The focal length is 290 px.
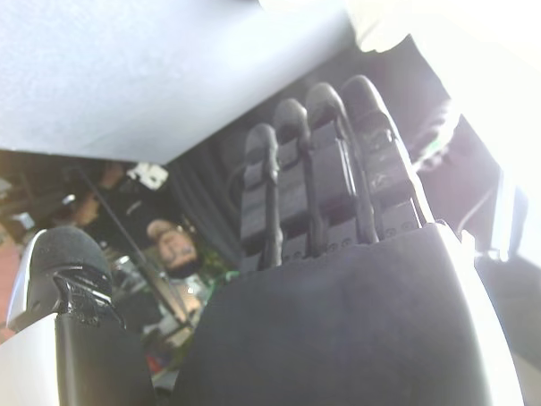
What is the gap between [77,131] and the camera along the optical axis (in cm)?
40.0

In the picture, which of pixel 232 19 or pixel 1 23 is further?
pixel 232 19

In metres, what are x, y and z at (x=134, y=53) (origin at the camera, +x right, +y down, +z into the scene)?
(-0.143, -0.158, 0.326)

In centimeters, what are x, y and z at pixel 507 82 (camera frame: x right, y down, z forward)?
(39.0, -19.9, 46.2)

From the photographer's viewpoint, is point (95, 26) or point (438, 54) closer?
point (95, 26)

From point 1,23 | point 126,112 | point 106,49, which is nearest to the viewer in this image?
point 1,23

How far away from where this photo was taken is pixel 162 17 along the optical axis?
30.2cm

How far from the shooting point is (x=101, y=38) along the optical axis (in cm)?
27.8

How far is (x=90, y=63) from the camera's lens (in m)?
0.301

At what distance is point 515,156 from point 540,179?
5.6cm

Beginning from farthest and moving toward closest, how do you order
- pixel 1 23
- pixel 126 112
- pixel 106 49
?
pixel 126 112 > pixel 106 49 > pixel 1 23

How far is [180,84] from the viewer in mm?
450

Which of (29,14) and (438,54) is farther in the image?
(438,54)

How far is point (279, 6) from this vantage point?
352 millimetres

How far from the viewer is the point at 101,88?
0.346 metres

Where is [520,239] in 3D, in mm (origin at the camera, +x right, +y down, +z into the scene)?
(463, 67, 511)

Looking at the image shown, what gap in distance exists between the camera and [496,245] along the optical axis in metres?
0.470

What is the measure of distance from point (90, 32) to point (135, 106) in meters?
0.171

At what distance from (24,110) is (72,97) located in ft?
0.153

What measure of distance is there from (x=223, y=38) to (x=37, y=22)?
0.733ft

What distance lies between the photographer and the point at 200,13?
331 millimetres

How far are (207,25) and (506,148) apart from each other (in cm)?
51.9

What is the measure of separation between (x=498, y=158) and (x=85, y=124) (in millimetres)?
658
